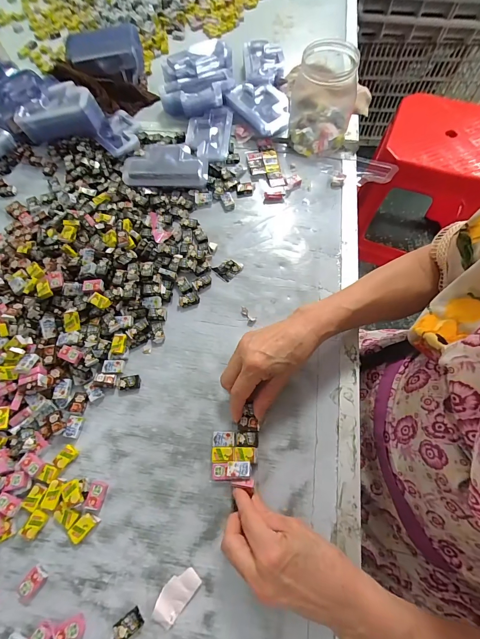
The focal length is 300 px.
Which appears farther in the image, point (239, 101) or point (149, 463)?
point (239, 101)

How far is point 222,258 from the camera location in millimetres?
469

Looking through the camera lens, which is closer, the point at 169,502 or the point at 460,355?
the point at 460,355

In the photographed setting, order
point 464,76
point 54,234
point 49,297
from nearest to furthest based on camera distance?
point 49,297, point 54,234, point 464,76

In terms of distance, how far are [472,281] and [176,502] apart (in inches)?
14.85

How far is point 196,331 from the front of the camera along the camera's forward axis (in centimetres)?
42.9

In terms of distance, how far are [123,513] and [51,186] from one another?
1.760ft

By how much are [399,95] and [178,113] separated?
1167 millimetres

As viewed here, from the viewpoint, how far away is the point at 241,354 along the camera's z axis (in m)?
0.345

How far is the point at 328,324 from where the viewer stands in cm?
34.4

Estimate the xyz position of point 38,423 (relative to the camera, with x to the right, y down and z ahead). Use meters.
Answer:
(-0.252, 0.131, 0.382)

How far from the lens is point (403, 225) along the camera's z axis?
1266 millimetres

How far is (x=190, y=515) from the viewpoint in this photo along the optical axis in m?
0.338

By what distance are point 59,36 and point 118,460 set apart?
959 mm

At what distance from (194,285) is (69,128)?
383 millimetres

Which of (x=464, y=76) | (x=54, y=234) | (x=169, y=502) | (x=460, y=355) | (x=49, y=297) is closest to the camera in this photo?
(x=460, y=355)

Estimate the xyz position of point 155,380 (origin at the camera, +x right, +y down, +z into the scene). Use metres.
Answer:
(-0.112, 0.081, 0.404)

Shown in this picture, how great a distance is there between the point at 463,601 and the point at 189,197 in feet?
1.999

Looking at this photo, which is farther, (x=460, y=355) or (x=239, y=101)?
(x=239, y=101)

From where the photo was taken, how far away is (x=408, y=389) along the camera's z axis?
348 millimetres

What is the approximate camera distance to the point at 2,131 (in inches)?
21.55

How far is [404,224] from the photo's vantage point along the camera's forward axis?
126.9cm

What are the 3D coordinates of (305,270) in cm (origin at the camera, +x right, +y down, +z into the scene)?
(9.9, -7.4, 45.7)
